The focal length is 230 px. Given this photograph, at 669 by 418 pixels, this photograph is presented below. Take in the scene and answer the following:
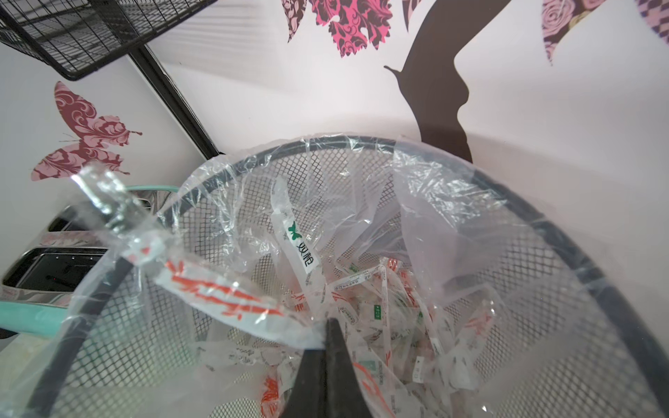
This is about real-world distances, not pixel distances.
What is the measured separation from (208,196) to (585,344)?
207 millimetres

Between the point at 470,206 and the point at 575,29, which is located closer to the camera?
the point at 470,206

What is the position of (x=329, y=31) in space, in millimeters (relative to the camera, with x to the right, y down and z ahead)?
(3, -166, 247)

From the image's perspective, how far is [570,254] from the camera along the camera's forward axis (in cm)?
9.5

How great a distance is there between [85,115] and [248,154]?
51.3cm

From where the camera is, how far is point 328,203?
7.67 inches

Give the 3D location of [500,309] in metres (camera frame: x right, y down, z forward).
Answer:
(0.098, 0.057, 0.132)

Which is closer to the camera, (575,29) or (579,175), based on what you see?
(575,29)

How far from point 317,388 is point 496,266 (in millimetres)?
119

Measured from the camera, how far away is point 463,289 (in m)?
0.161

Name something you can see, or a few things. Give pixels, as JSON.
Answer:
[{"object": "orange-printed sleeve", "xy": [217, 289]}]

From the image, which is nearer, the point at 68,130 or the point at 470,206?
the point at 470,206

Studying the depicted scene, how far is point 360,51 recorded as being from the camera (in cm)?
24.3

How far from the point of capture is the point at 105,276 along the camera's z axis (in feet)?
0.424

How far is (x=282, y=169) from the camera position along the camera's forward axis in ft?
0.589

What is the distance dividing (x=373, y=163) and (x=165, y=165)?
0.627m

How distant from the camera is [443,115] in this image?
24.2cm

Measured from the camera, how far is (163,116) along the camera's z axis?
0.563 meters
